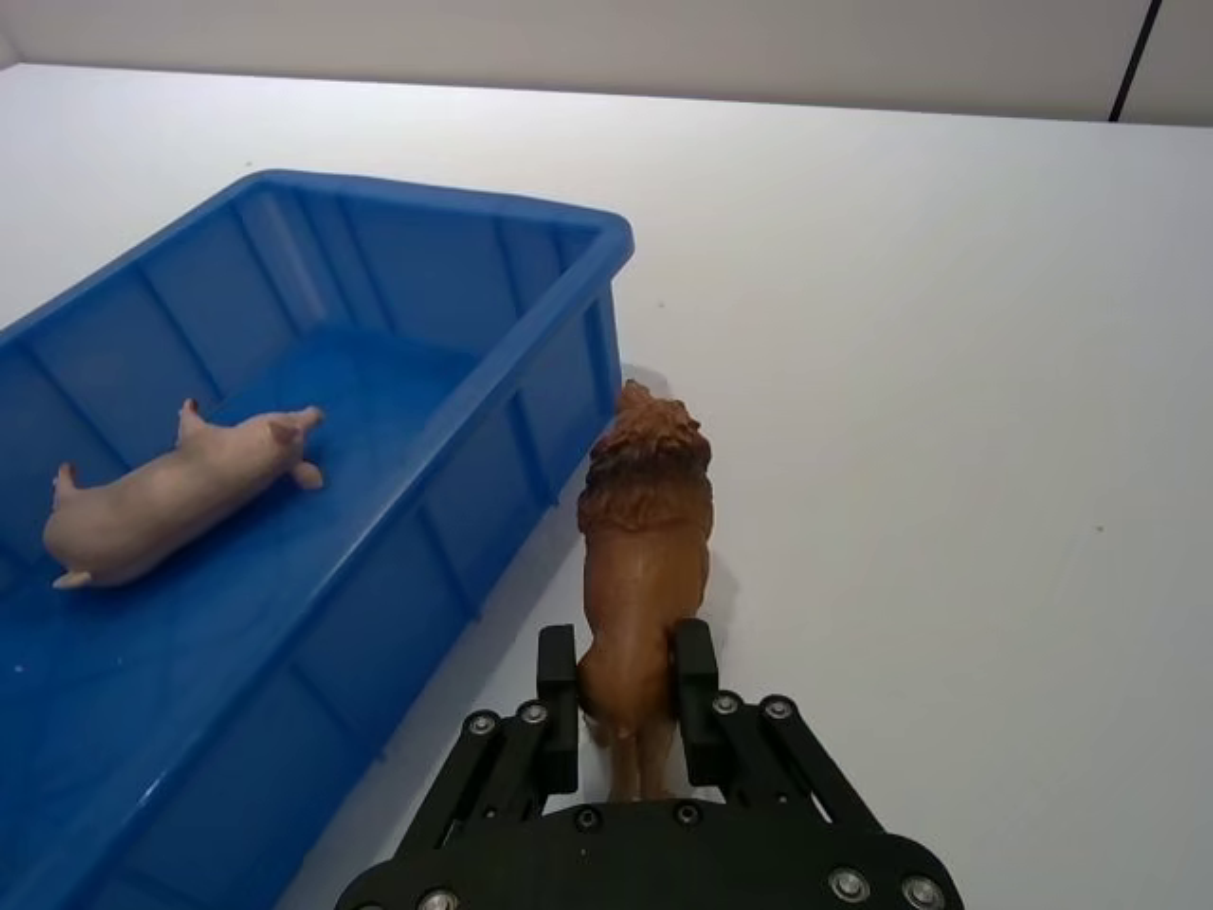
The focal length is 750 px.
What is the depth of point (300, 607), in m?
0.154
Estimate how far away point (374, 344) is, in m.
0.332
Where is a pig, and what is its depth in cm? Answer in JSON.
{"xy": [173, 512], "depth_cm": 24.9}
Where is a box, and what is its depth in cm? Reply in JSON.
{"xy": [512, 435], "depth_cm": 21.9}
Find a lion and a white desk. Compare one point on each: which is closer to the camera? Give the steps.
Lion: at (641, 552), depth ≈ 17.1 cm
White desk: at (950, 287), depth ≈ 31.9 cm
Compare the depths: 17.1 < 31.9
Closer: lion
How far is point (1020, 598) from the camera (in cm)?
21.4
